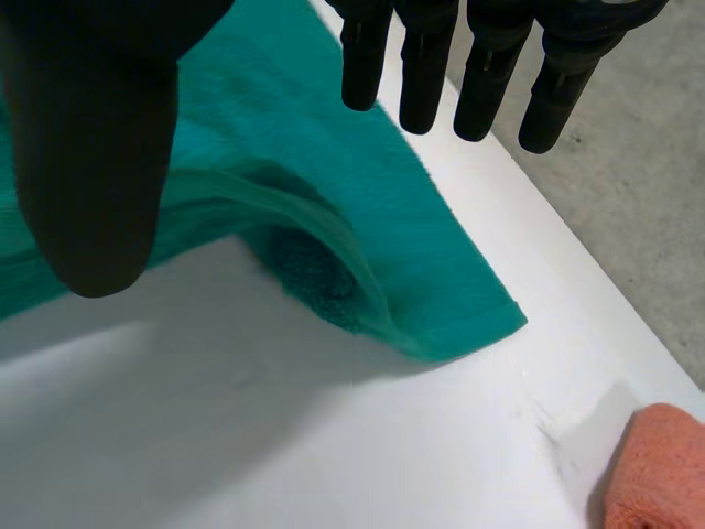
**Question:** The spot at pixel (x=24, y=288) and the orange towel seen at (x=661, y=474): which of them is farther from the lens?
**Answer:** The orange towel seen at (x=661, y=474) is further away.

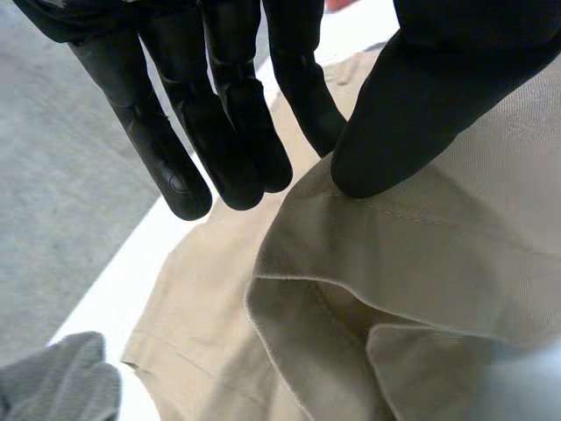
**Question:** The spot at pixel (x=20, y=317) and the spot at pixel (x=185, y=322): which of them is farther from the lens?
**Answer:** The spot at pixel (x=20, y=317) is further away.

